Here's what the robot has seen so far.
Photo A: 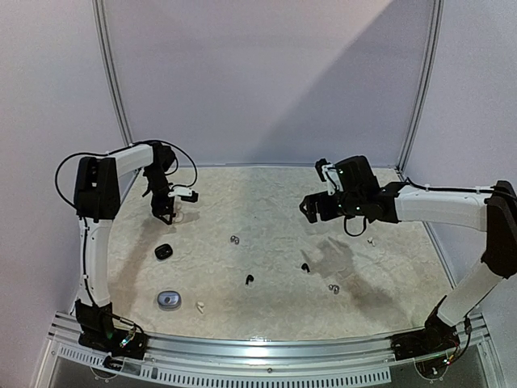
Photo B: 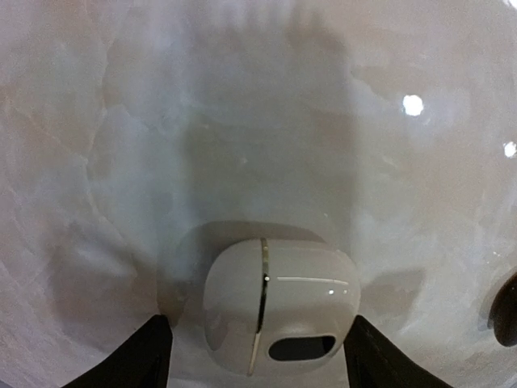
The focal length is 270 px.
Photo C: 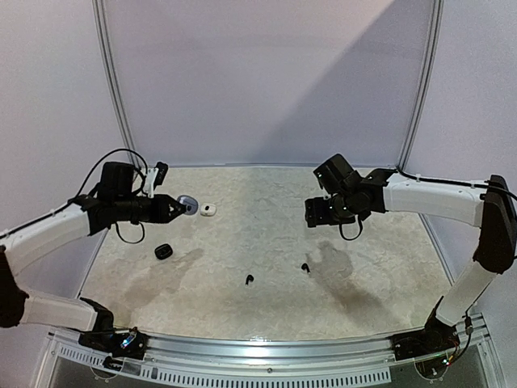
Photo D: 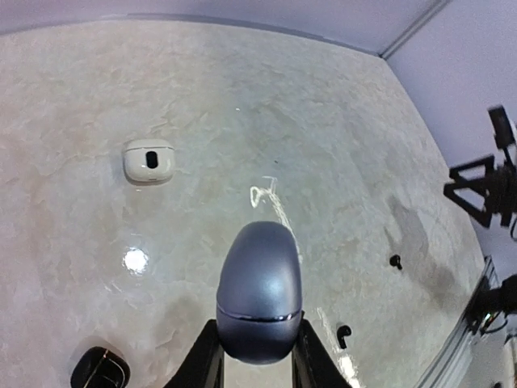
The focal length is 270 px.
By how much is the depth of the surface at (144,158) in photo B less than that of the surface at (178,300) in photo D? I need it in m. 0.17
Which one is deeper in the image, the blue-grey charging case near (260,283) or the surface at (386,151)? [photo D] surface at (386,151)
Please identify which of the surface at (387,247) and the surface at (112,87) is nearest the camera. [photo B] surface at (112,87)
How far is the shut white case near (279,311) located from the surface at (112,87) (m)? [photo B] 0.07
